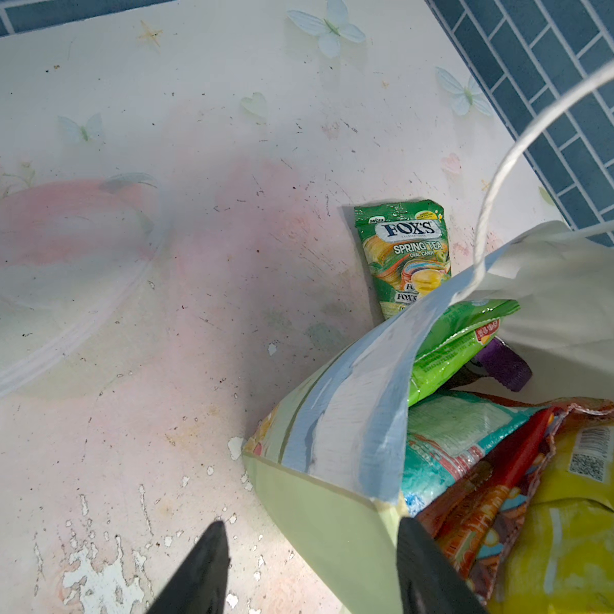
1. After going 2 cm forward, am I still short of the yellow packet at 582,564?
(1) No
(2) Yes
2
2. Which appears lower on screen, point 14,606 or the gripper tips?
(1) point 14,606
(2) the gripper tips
1
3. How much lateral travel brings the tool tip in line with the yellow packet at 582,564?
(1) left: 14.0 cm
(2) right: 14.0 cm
2
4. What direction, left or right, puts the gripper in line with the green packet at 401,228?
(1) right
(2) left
1
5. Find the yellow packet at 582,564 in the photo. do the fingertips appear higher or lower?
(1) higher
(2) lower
1
